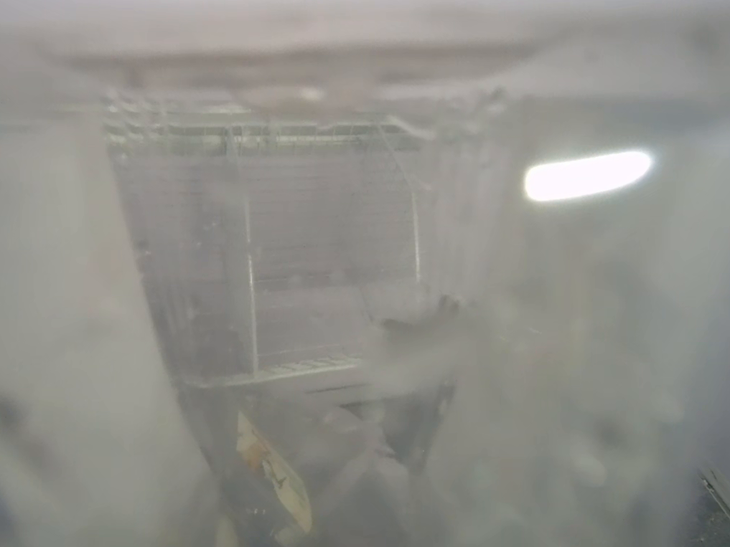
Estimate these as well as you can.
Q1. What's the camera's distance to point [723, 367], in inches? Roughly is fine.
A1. 29

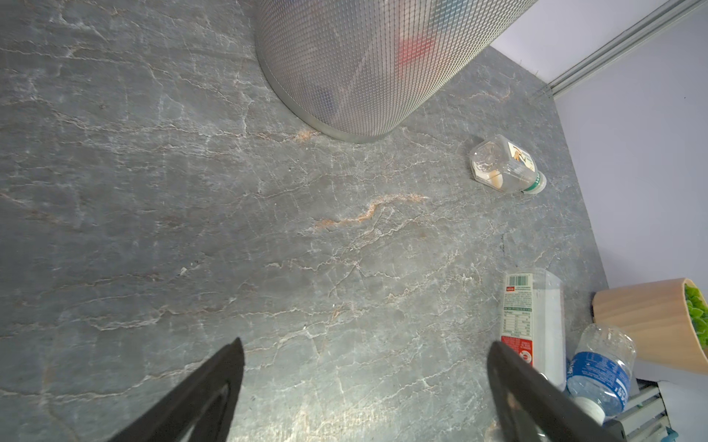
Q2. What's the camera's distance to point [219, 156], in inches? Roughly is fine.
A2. 9

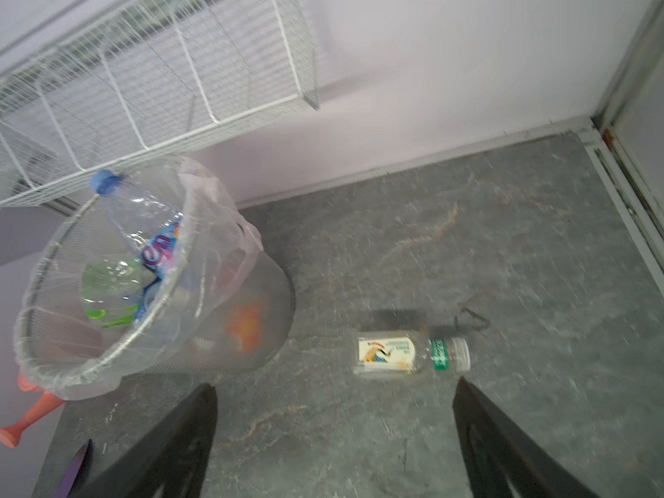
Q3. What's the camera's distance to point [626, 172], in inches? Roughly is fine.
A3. 19

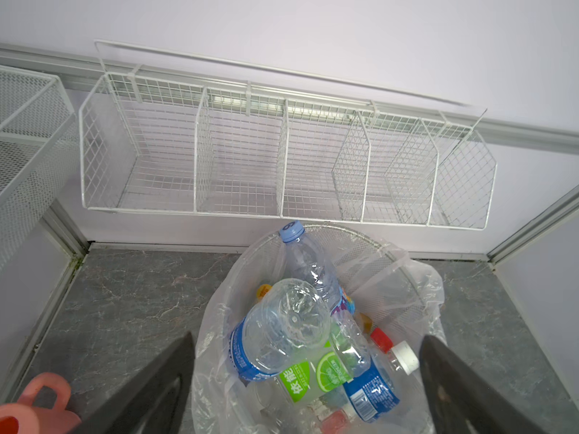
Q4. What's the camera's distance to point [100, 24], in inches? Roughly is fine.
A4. 12

